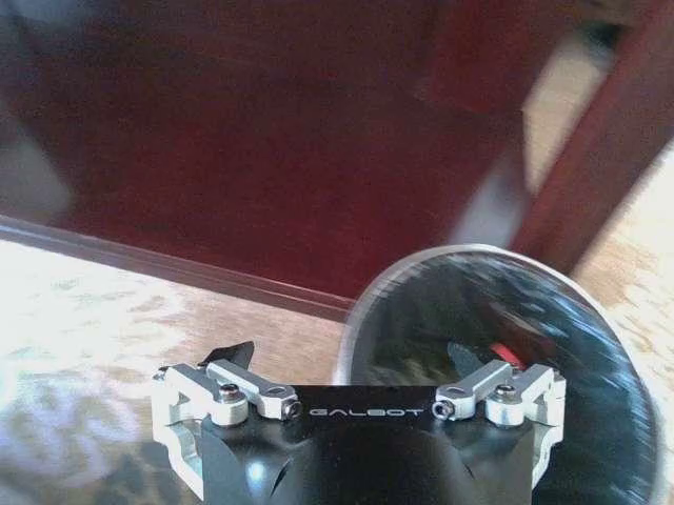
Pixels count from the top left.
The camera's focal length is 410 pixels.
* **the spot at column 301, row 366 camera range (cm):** 56.3
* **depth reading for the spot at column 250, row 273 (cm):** 55.0
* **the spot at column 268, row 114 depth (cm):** 70.7
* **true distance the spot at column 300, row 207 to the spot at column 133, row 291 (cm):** 27.4
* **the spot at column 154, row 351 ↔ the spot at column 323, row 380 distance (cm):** 23.3
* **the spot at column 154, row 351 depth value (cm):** 55.6
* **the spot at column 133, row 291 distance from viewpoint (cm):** 60.1
